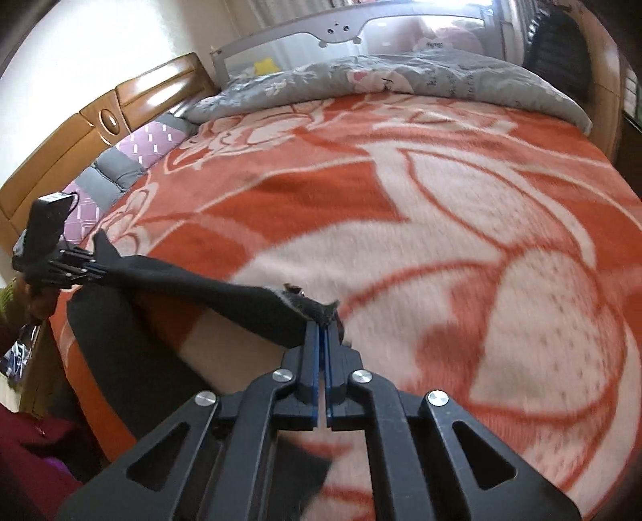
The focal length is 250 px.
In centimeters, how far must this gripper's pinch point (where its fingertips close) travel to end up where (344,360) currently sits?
3.9

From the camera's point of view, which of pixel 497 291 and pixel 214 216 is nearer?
pixel 497 291

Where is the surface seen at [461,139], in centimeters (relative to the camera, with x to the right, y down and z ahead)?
(27.0, -23.7, 37.0)

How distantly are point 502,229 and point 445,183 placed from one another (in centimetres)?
11.0

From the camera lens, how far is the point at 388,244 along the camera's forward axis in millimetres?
263

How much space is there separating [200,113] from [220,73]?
65.2 centimetres

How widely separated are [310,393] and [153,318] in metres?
0.303

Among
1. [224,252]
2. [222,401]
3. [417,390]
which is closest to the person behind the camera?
[222,401]

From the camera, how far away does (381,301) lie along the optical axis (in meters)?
0.221

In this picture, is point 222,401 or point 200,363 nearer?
point 222,401

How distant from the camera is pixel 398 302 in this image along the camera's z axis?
0.707 feet

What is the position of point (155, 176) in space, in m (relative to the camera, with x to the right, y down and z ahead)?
(-0.654, -0.353, 0.787)

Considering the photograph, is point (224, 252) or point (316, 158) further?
point (316, 158)

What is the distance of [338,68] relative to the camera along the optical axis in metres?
0.664

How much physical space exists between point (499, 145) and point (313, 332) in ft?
1.566

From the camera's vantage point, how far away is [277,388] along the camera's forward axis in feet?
0.238

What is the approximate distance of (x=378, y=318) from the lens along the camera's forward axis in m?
0.211

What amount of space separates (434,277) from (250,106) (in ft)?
3.255

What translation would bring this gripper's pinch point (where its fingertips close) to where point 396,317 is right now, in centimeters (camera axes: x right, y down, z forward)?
(6.7, 1.0, 7.7)

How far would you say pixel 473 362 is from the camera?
15.9cm

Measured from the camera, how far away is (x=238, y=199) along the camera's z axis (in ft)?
1.359

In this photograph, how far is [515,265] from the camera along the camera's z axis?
0.197 metres

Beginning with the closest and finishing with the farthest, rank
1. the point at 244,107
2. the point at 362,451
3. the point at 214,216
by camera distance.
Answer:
1. the point at 362,451
2. the point at 214,216
3. the point at 244,107

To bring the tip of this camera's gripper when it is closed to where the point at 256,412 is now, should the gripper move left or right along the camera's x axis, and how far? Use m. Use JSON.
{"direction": "left", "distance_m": 0.019}

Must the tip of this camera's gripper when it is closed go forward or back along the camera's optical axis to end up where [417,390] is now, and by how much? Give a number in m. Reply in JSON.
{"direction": "forward", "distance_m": 0.032}

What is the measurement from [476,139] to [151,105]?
5.367 ft

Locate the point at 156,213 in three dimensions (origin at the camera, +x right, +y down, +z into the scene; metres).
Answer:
(-0.409, -0.127, 0.515)
